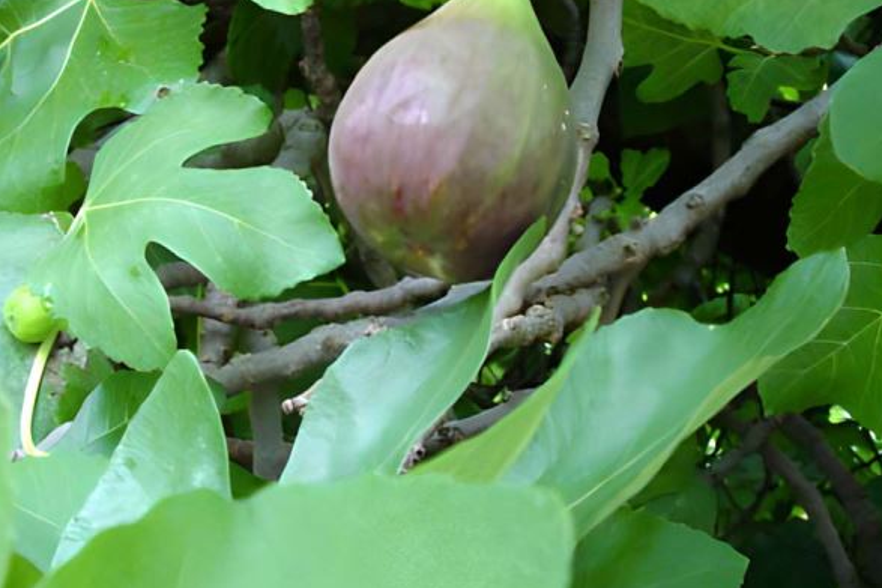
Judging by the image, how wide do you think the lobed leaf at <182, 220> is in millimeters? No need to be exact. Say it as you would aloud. Sixty-eight millimetres
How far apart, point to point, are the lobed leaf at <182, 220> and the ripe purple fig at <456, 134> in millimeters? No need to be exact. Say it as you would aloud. One hundred forty-three millimetres
